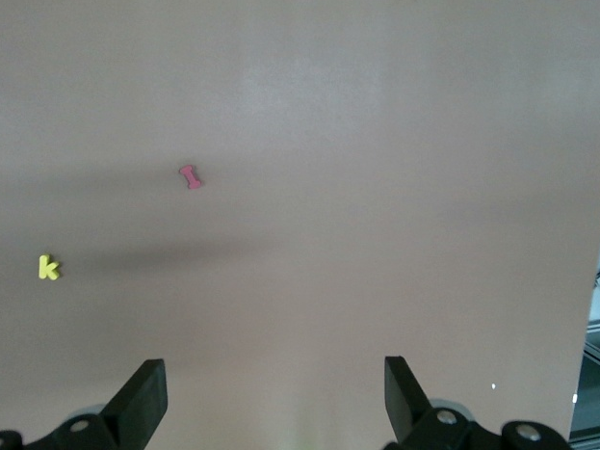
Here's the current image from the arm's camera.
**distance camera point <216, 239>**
~55 cm

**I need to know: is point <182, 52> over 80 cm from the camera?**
no

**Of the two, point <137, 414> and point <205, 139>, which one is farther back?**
point <205, 139>

